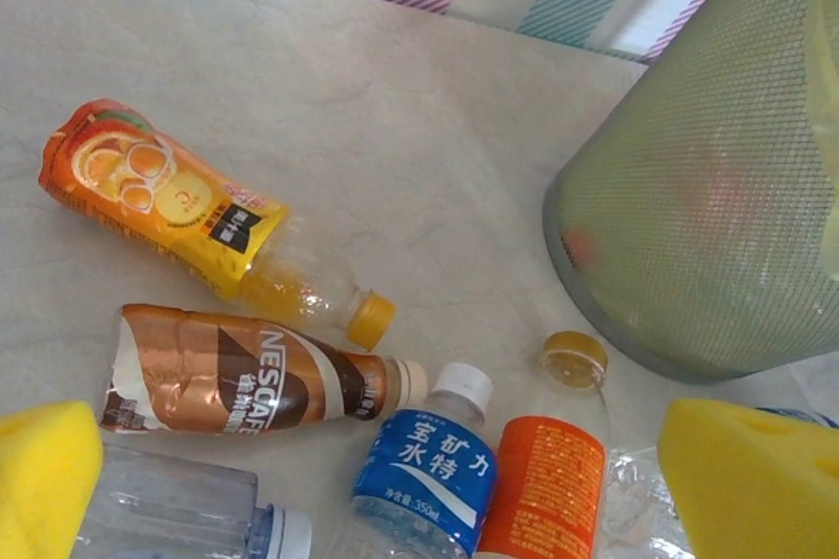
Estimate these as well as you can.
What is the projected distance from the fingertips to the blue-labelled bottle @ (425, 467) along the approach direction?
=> 4.3 in
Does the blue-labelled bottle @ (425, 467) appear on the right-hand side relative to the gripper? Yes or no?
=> yes
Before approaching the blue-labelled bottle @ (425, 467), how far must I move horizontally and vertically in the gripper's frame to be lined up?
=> right: 0.9 in, down: 5.5 in
